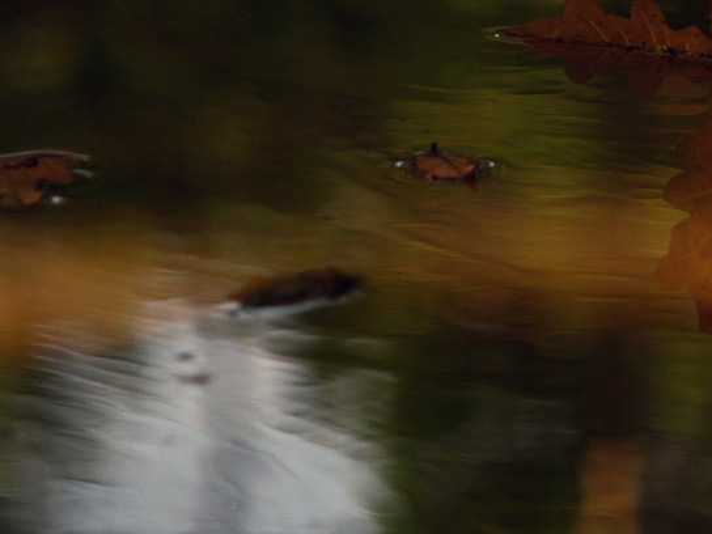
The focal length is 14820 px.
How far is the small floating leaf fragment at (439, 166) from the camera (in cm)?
469.4
